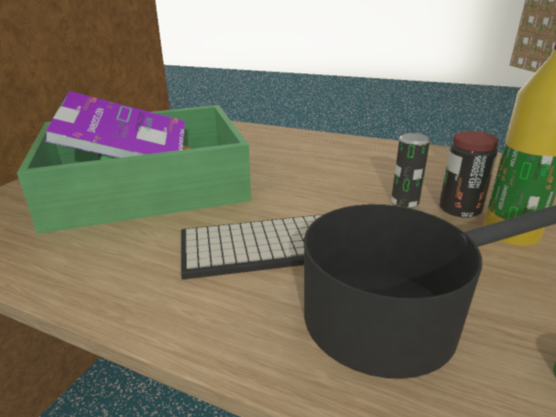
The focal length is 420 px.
The Euclidean distance from the point at (463, 192) to the pot at (400, 269) measures 0.23 meters.
The distance between the lens and the bottle at (539, 138) is 0.63 meters.
The book at (113, 128) is at a depth of 0.82 meters.
From the viewpoint of this photo, the pot at (400, 269) is 0.63 meters away.
The distance from the bottle at (539, 138) to the book at (113, 128) is 0.73 meters.
distance from the point at (519, 320) to the point at (99, 260) is roughly 0.61 meters
From the lens, the point at (463, 192) is about 0.76 meters away.
Comparing the point at (519, 320) with the point at (99, 260), the object at greater depth is the point at (99, 260).
